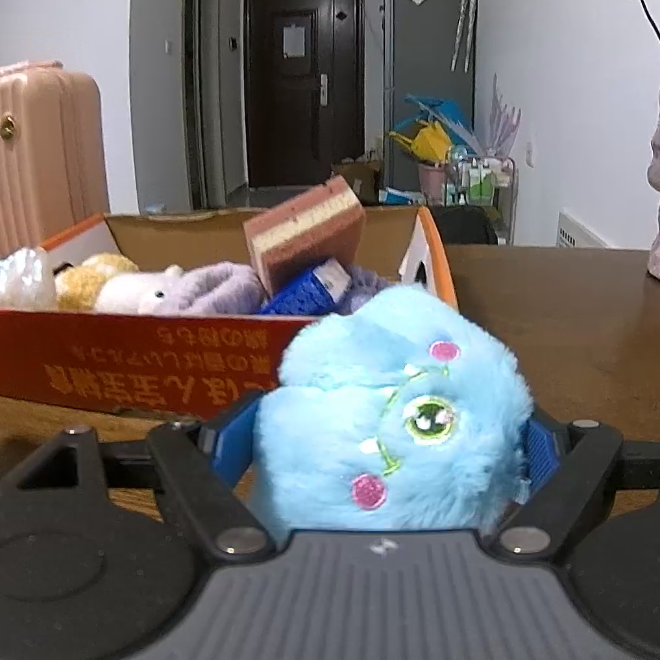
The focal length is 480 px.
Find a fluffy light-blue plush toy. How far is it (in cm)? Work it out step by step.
Position in the image: (396, 412)
Opposite edges: (257, 416), (532, 405)
Span in the image = √((532 - 257)² + (416 - 405)²) = 275 px
Physical span ≈ 6.9 cm
Distance from the camera = focal length × physical span / span in the image = 480 × 6.9 / 275 = 12.0 cm
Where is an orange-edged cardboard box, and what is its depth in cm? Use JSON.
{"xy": [97, 362], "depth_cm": 23.1}
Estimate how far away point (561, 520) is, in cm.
6.0
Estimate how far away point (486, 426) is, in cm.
10.5
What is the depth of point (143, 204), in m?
2.617
